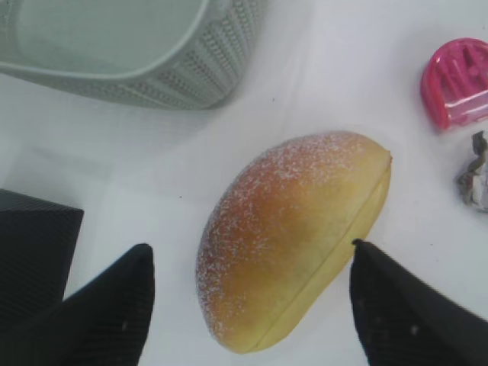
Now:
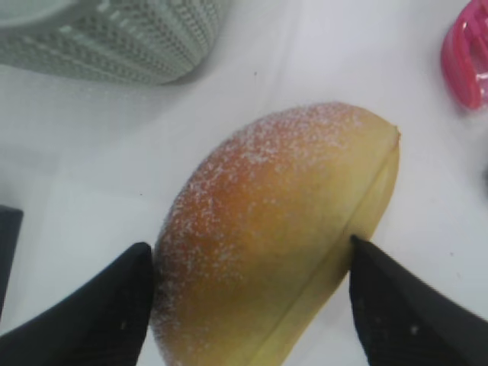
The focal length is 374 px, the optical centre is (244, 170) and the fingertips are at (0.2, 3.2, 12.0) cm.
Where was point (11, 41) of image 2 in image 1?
[108, 86]
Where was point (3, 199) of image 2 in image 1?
[67, 201]
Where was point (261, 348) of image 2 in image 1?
[283, 312]
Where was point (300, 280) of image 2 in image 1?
[314, 264]
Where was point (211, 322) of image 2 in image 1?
[248, 293]
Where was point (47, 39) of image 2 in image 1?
[136, 86]
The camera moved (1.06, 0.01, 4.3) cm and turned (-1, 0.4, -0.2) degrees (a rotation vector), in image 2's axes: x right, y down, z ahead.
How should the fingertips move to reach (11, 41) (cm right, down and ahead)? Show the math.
In image 1: (108, 86)
Lens distortion: small
Without the rotation = (108, 86) rotated by (1, -0.4, 0.2) degrees = (105, 78)
Parallax in x = 105 - 11 = 94 px
Pixels from centre = 105 - 244 = -139 px
Depth = (focal length · move right - pixels from centre · move ahead) / parallax = (374 · 1.06 - (-139) · 4.3) / 94 = (396.44 - (-597.7)) / 94 = 994.14 / 94 = 10.6 cm
Right of the camera = (x - centre x) · depth / focal length = (11 - 244) · 10.6 / 374 = -6.6 cm
Down from the camera = (y - centre y) · depth / focal length = (41 - 170) · 10.6 / 374 = -3.7 cm
From the fingertips = (right, down, depth) - fingertips = (-6.6, -3.7, 10.6) - (0.2, 3.2, 12.0) = (-6.8, -6.9, -1.4) cm
Would the fingertips close on that exact spot? no
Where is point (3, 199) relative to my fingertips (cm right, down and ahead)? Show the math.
In image 1: (67, 201)
Lens distortion: small
Without the rotation = (67, 201) rotated by (1, -0.4, 0.2) degrees = (64, 194)
Parallax in x = 64 - 3 = 61 px
Pixels from centre = 64 - 244 = -180 px
Depth = (focal length · move right - pixels from centre · move ahead) / parallax = (374 · 1.06 - (-180) · 4.3) / 61 = (396.44 - (-774)) / 61 = 1170.44 / 61 = 19.2 cm
Right of the camera ≈ -12.2 cm
Down from the camera ≈ 1.4 cm
From the fingertips = (right, down, depth) - fingertips = (-12.2, 1.4, 19.2) - (0.2, 3.2, 12.0) = (-12.4, -1.8, 7.2) cm
Would the fingertips close on that exact spot? no
